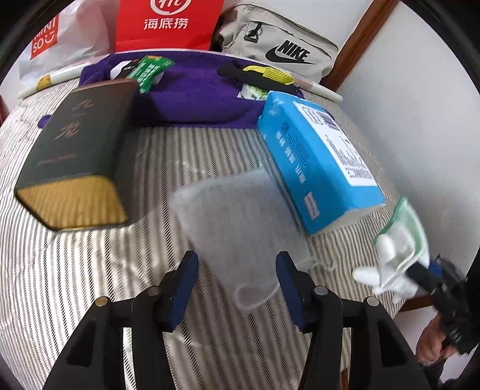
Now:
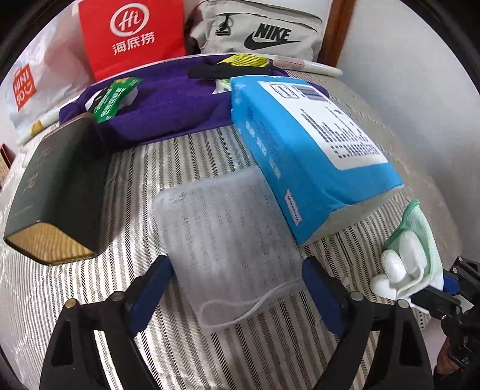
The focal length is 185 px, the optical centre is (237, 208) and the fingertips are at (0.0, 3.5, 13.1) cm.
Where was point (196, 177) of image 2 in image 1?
[229, 168]
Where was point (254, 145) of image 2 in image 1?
[280, 152]
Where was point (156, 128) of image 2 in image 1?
[193, 115]
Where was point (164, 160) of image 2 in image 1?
[198, 146]
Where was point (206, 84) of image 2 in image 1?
[231, 85]
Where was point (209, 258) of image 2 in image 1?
[238, 243]
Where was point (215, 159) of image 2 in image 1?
[244, 156]
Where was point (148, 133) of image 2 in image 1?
[183, 117]
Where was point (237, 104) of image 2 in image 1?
[271, 115]
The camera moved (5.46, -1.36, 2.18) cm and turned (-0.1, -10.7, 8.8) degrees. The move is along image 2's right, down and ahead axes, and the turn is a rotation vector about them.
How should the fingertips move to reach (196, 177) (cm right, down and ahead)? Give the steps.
Same point in image 1: (229, 168)
Lens distortion: small
Corrected for the turn = (229, 168) rotated by (0.1, 10.7, -8.8) degrees = (257, 166)
Disparity in x = 257 − 196 = 61 px
Pixels from centre = 257 − 237 = 20 px
Depth = (focal length × move right − pixels from centre × move ahead) ÷ disparity = (185 × 5.46 − 20 × 2.18) ÷ 61 = (1010.1 − 43.6) ÷ 61 = 966.5 ÷ 61 = 15.8 cm
Right of the camera = (x − centre x) × depth ÷ focal length = (196 − 237) × 15.8 ÷ 185 = -3.5 cm
Down from the camera = (y − centre y) × depth ÷ focal length = (177 − 208) × 15.8 ÷ 185 = -2.6 cm
From the fingertips = (right, down, depth) − fingertips = (-3.5, -2.6, 15.8) − (0.0, 3.5, 13.1) = (-3.5, -6.1, 2.7) cm
Between the fingers? no
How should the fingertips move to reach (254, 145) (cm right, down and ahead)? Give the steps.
Same point in image 1: (280, 152)
Lens distortion: small
Corrected for the turn = (280, 152) rotated by (0.1, 10.7, -8.8) degrees = (308, 139)
Disparity in x = 308 − 254 = 54 px
Pixels from centre = 308 − 237 = 71 px
Depth = (focal length × move right − pixels from centre × move ahead) ÷ disparity = (185 × 5.46 − 71 × 2.18) ÷ 54 = (1010.1 − 154.78) ÷ 54 = 855.32 ÷ 54 = 15.8 cm
Right of the camera ≈ 1.5 cm
Down from the camera ≈ -5.6 cm
From the fingertips = (right, down, depth) − fingertips = (1.5, -5.6, 15.8) − (0.0, 3.5, 13.1) = (1.5, -9.1, 2.7) cm
Between the fingers? no
